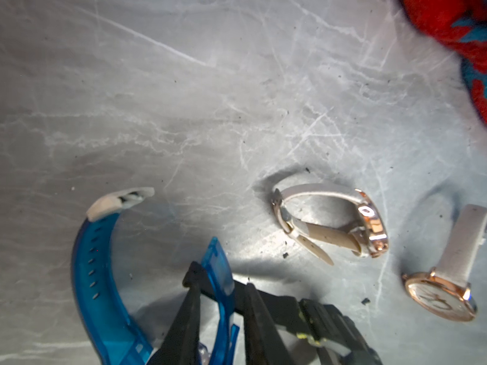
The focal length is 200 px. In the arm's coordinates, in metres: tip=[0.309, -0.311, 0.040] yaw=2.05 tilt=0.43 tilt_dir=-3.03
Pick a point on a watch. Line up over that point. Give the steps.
Watch: pixel (342, 238)
Spot straight below the gripper: (223, 292)
Error right in the picture ≈ 0.074 m
Error up in the picture ≈ 0.016 m
Picture right, in the arm's axes = (cos(yaw), sin(yaw)) = (cos(2.05), sin(2.05)) = (-0.461, 0.887)
Picture up, in the arm's axes = (-sin(yaw), cos(yaw)) = (-0.887, -0.461)
Move = error right × picture right + error up × picture up = 0.074 × (-0.461, 0.887) + 0.016 × (-0.887, -0.461) = (-0.048, 0.058) m
New position = tip + move = (0.309, -0.311) + (-0.048, 0.058) = (0.261, -0.253) m
Distance to move = √((-0.048)² + 0.058²) = 0.075 m
Lined up to begin with (within 0.02 m)? 0.075 ≥ 0.02, so no
